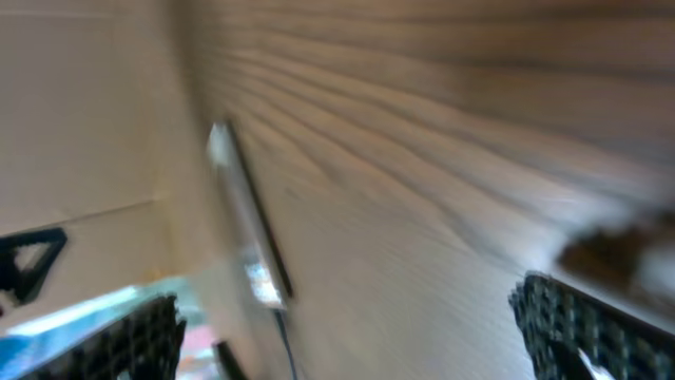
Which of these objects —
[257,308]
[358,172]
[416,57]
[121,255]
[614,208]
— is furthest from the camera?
[121,255]

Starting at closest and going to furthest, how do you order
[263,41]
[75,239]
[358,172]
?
[358,172] < [263,41] < [75,239]

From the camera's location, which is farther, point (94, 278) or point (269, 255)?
point (94, 278)

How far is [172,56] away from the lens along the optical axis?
1.344ft

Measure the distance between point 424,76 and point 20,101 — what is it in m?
0.777

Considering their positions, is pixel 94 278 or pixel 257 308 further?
pixel 94 278

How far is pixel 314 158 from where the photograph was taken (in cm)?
19.3

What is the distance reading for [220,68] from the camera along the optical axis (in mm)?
282

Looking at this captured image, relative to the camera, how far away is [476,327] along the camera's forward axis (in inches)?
4.98

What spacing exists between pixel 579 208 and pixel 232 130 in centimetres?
26.2

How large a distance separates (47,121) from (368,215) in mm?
742

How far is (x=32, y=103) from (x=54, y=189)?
16.7 centimetres

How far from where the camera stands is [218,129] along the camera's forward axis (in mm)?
296

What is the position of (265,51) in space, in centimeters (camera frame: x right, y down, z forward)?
(-4.3, -8.5, 21.2)

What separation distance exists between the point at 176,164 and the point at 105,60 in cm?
30.1

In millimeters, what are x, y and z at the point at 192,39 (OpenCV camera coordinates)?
(-137, -144, 328)

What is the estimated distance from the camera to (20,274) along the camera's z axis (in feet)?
0.967

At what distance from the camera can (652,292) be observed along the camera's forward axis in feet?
0.265

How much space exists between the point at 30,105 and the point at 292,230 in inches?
26.40

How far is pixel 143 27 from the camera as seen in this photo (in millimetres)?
507

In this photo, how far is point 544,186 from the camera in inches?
3.74

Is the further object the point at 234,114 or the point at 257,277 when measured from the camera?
the point at 257,277

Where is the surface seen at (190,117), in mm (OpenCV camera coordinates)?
(-170, -83, 402)
